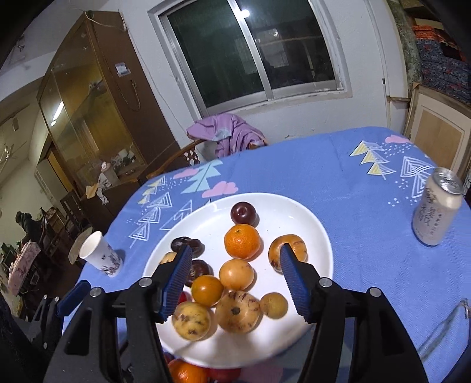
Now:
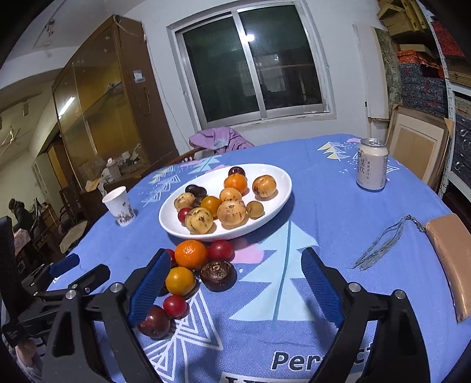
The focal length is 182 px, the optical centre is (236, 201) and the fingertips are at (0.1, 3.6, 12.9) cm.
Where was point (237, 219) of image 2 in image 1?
[247, 329]
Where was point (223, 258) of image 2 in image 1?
[229, 381]
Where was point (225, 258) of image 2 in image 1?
[232, 380]
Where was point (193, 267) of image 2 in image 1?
out of view
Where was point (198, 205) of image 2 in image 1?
[190, 286]
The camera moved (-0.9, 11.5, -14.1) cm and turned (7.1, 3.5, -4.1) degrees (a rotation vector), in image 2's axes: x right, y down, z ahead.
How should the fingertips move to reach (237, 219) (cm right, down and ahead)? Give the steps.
Same point in image 1: (247, 329)
Lens distortion: too large to triangulate
Estimated depth ≈ 26.9 cm
Right of the camera = (x − centre x) × depth / focal length = (237 − 236) × 26.9 / 182 = 0.1 cm
Down from the camera = (y − centre y) × depth / focal length = (219 − 201) × 26.9 / 182 = 2.7 cm
From the fingertips = (right, down, depth) − fingertips = (0.1, 2.7, 26.9) − (0.1, 3.6, 12.9) = (0.0, -0.9, 14.0) cm
Would the fingertips close on that exact spot? no
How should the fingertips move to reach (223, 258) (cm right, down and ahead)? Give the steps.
Same point in image 1: (229, 381)
Lens distortion: too large to triangulate
Estimated depth ≈ 22.8 cm
Right of the camera ≈ -1.7 cm
Down from the camera ≈ 7.5 cm
From the fingertips = (right, down, depth) − fingertips = (-1.7, 7.5, 22.8) − (0.1, 3.6, 12.9) = (-1.8, 3.9, 9.9) cm
Would the fingertips close on that exact spot? no
